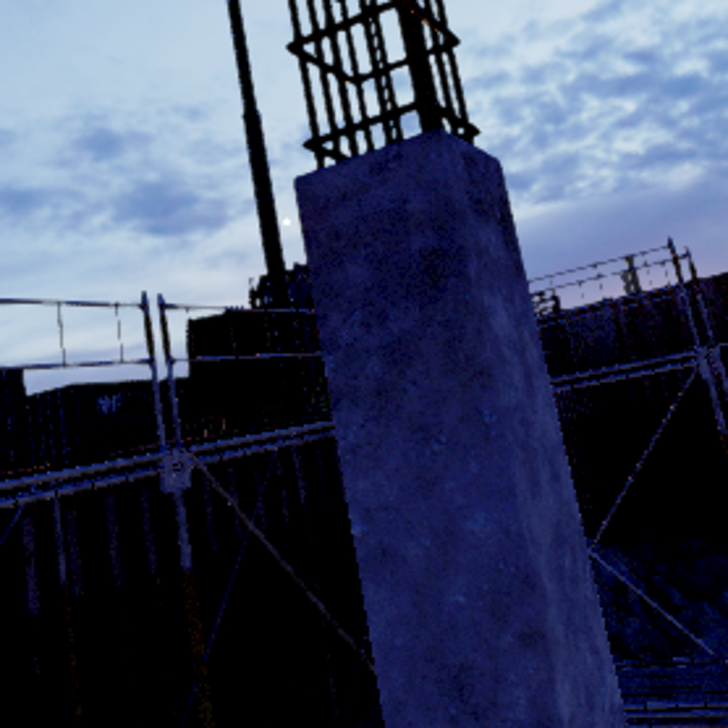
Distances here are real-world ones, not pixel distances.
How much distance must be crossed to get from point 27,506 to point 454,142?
667 centimetres

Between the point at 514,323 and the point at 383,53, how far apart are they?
1313 millimetres

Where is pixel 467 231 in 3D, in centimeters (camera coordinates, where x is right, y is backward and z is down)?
(35, -277, -45)

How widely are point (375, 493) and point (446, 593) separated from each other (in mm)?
381

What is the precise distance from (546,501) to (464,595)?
0.41 m

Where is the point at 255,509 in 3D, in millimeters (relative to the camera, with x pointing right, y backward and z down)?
(-1320, -11007, 1720)

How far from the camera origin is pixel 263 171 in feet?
49.1

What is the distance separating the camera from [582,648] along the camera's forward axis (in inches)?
114

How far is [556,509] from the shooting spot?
9.73 feet

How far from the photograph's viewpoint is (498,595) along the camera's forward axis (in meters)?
2.71

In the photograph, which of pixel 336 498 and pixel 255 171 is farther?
pixel 255 171

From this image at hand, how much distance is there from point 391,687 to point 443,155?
1.73 metres

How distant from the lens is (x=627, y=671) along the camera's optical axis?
39.4 ft

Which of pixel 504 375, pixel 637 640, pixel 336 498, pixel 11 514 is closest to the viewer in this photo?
pixel 504 375

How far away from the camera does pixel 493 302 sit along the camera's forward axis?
2847mm

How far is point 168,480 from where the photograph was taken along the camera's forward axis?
7.50 metres

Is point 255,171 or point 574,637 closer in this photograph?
point 574,637

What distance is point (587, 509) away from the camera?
77.5 feet

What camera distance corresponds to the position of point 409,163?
9.17 feet

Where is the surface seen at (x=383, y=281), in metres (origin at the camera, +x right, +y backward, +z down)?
(0.07, -2.86, -0.30)

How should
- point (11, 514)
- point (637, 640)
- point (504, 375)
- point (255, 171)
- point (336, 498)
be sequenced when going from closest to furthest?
point (504, 375) → point (11, 514) → point (336, 498) → point (255, 171) → point (637, 640)

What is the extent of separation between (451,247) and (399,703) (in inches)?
57.8

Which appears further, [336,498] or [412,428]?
[336,498]
